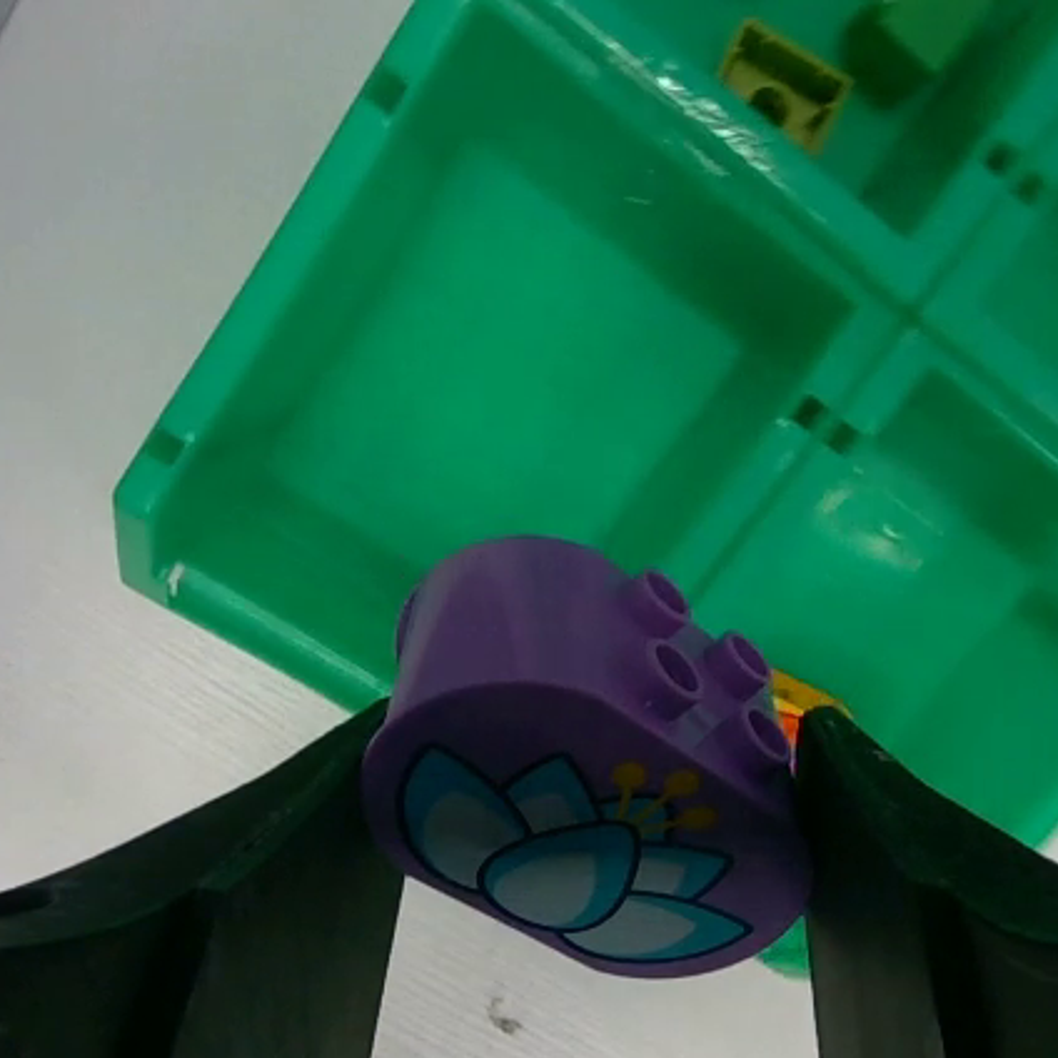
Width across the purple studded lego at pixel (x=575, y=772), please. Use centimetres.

About 5.0 centimetres.

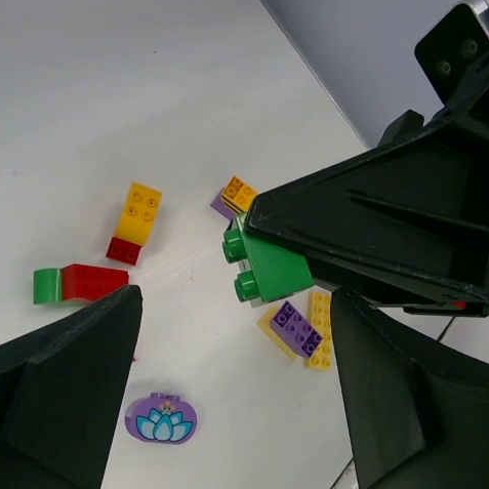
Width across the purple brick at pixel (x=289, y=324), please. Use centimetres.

About 3.4 centimetres.

